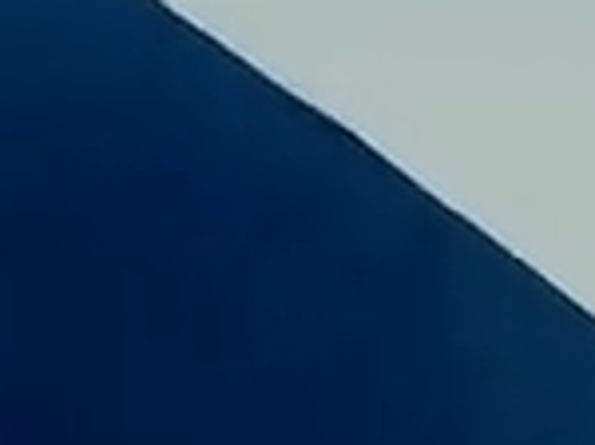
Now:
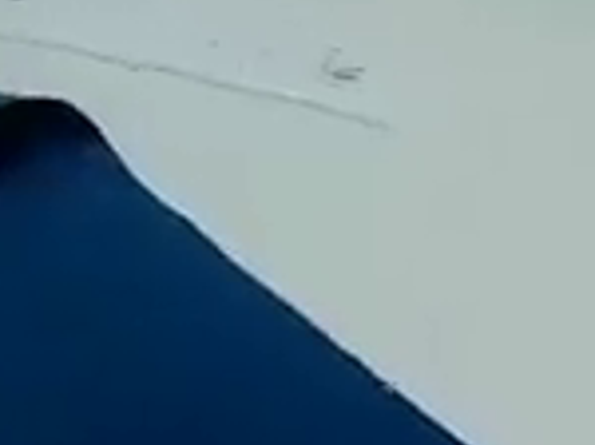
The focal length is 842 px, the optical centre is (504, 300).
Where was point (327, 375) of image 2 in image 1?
out of view
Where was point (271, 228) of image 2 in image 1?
out of view
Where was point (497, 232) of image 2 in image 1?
out of view
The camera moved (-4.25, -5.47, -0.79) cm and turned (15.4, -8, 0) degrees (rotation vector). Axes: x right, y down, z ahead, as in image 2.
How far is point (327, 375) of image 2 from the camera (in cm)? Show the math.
In image 1: out of view, so can't triangulate
Depth by eye ~ 22.2 cm
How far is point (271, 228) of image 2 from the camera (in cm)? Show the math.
In image 1: out of view, so can't triangulate
Depth by eye ~ 26.8 cm
